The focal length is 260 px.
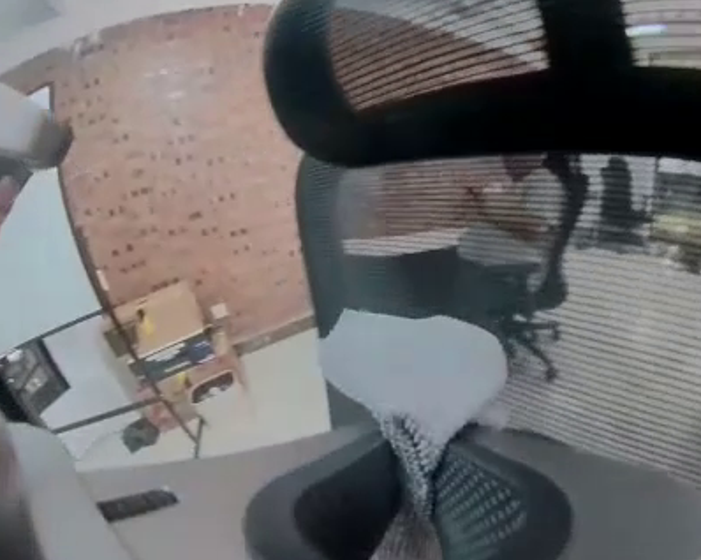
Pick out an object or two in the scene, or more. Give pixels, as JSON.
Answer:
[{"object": "white cloth", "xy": [405, 372]}]

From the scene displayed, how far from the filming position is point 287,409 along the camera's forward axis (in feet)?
4.730

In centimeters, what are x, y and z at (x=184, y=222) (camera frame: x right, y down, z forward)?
(-104.8, -35.2, 159.9)

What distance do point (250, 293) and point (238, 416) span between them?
813 mm

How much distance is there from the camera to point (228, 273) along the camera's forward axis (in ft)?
5.838

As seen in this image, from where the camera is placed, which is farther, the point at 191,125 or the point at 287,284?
the point at 287,284

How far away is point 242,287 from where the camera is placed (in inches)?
72.32

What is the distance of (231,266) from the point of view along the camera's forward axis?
1.780 meters

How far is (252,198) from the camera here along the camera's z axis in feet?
5.652

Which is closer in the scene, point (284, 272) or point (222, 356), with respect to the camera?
point (222, 356)

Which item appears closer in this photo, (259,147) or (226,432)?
(226,432)

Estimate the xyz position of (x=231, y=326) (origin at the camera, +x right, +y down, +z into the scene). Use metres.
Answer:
(-0.846, 0.320, 1.868)

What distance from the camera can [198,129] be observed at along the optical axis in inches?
58.36

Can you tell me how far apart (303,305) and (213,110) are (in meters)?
1.444

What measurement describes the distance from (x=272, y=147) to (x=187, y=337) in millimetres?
1240

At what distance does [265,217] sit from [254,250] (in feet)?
0.760

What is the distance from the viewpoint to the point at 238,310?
6.121ft

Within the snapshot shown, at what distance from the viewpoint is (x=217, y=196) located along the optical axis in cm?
163.7
